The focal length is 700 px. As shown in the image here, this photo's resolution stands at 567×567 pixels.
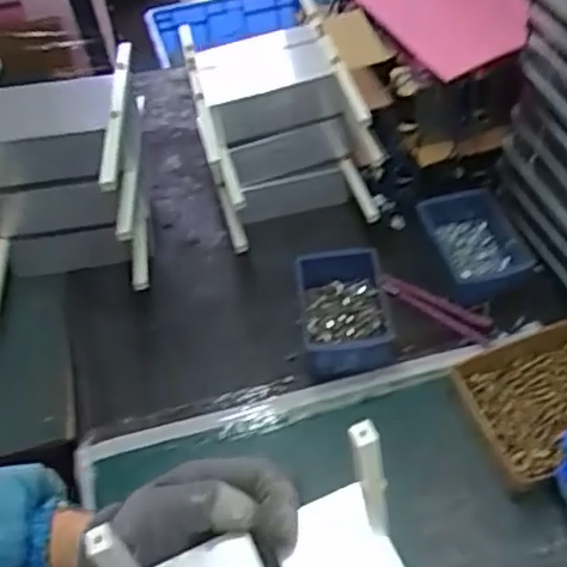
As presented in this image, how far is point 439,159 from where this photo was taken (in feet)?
2.821

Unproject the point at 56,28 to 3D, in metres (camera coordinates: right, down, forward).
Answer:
(-0.405, -0.460, 1.339)

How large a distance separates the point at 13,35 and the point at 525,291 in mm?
1059

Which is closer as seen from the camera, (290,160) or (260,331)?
(260,331)

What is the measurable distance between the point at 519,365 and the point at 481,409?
0.068 metres

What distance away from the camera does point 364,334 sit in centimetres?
75.8

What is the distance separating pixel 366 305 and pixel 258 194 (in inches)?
8.84

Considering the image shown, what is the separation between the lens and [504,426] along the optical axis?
0.650 m

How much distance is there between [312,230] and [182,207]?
0.187m

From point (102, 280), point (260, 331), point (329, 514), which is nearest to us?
point (329, 514)

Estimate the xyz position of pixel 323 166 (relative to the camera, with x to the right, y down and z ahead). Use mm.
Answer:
(53, -148, 908)

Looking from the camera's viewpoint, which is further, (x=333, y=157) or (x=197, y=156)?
(x=197, y=156)

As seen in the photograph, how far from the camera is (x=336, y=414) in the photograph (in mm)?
705

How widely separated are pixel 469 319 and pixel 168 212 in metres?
0.445

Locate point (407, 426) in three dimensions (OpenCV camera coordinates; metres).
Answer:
(0.121, 0.139, 0.673)

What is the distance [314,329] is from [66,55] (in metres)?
0.905

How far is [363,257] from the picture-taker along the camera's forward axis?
80.7cm

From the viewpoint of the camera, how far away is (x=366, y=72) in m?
0.878

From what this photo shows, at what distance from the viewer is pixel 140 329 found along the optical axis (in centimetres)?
84.4

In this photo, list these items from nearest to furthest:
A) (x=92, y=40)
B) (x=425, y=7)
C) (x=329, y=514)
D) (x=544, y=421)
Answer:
(x=329, y=514) → (x=544, y=421) → (x=425, y=7) → (x=92, y=40)

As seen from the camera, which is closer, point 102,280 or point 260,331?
point 260,331

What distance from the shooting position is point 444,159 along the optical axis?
2.817 feet

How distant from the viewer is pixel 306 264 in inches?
31.94
